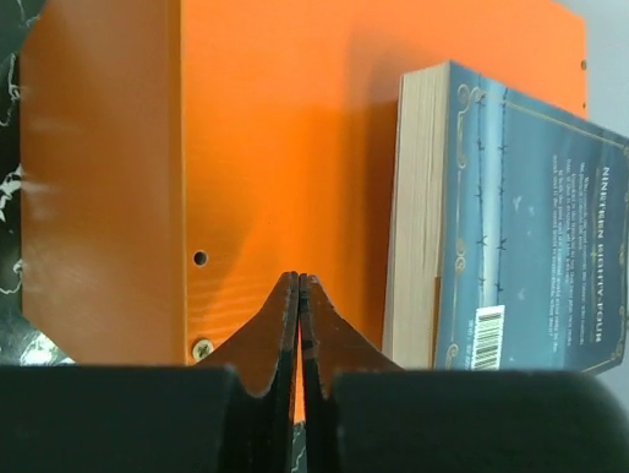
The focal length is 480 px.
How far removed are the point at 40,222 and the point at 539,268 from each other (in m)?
0.345

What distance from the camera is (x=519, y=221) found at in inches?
8.45

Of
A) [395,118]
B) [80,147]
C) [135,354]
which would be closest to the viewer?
[135,354]

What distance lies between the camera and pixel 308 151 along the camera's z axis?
19.7cm

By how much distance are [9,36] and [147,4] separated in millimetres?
333

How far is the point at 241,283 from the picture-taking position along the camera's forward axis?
17.8cm

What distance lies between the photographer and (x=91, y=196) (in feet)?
0.828

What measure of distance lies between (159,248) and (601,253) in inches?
9.81

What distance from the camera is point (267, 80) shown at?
183 mm

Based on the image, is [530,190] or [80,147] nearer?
[530,190]

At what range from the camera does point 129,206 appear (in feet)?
0.673

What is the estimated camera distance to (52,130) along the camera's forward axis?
32.4cm

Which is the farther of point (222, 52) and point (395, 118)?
point (395, 118)

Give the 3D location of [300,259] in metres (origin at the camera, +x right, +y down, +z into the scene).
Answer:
(-0.006, 0.009, 0.195)

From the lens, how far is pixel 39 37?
34.5 cm

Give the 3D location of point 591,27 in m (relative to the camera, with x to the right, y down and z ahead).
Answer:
(0.240, -0.181, 0.405)

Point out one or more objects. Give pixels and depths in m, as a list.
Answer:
- shelf (283, 104): 0.188 m

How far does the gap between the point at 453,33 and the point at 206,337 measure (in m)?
0.205
